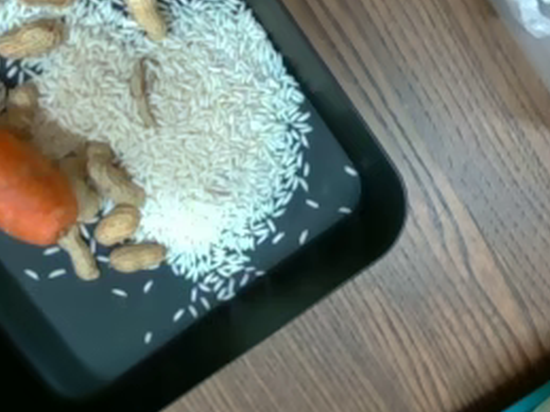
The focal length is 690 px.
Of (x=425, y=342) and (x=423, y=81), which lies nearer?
(x=423, y=81)

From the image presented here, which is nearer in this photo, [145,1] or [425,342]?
[145,1]

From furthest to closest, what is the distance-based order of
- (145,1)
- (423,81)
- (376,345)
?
(376,345), (423,81), (145,1)

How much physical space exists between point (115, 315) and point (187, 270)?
38 millimetres

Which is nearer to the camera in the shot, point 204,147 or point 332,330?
point 204,147

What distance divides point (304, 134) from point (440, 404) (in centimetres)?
14.3

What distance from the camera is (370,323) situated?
1.043ft

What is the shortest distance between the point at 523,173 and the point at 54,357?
22.4 centimetres

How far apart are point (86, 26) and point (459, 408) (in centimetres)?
24.0

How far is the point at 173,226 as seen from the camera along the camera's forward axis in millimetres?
297

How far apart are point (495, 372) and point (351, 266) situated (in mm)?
96

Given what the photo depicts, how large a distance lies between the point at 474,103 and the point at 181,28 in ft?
0.429

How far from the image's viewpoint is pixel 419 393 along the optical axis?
326mm

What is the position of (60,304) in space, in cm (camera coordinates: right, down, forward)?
(-9.3, 4.2, 30.5)

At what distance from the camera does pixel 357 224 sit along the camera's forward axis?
0.990 ft

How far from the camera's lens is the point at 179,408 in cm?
32.1

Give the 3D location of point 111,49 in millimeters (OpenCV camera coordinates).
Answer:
(-67, -64, 280)

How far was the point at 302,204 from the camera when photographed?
0.302m

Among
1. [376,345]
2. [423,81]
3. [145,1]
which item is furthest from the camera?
[376,345]

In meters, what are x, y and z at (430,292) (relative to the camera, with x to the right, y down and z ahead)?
(0.070, 0.039, 0.317)

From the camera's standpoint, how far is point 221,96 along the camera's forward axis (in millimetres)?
288

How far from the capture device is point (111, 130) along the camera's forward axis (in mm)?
285

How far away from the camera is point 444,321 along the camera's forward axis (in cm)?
32.0
